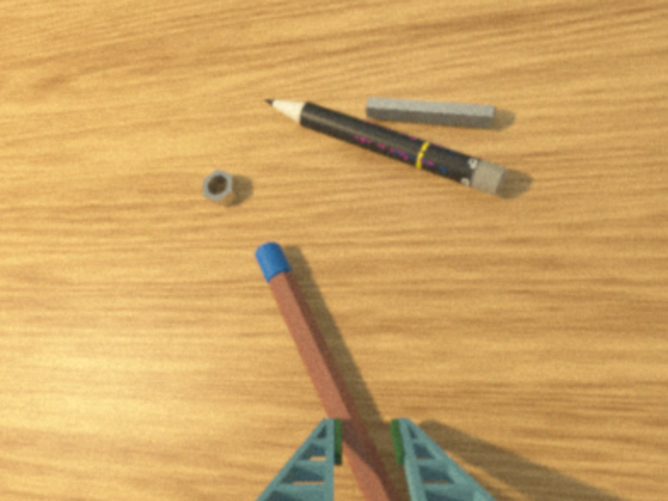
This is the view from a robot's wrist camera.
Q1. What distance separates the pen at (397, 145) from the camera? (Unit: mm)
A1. Roughly 186 mm

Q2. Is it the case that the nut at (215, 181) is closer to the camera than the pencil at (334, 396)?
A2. No

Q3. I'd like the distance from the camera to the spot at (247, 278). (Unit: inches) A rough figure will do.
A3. Roughly 8 in

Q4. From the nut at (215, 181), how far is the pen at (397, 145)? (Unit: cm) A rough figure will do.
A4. Roughly 8 cm

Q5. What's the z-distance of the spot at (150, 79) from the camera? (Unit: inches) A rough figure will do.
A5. Roughly 10 in

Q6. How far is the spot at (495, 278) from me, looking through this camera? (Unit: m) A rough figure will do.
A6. Roughly 0.17 m

